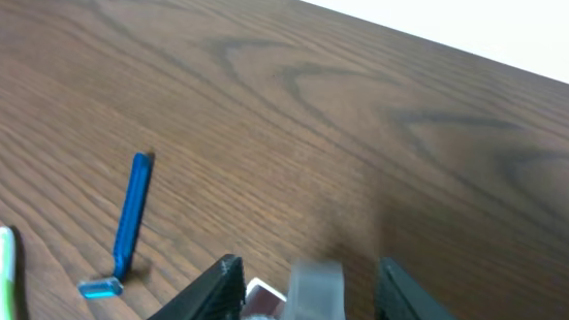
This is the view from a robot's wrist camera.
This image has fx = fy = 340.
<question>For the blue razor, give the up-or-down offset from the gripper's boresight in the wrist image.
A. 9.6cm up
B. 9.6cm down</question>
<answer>B.</answer>
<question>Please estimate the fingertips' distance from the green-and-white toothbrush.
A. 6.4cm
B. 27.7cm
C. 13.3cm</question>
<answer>B.</answer>
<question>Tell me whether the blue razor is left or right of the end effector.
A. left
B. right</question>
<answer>A.</answer>
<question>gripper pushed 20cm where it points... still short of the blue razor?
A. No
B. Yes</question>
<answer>A.</answer>
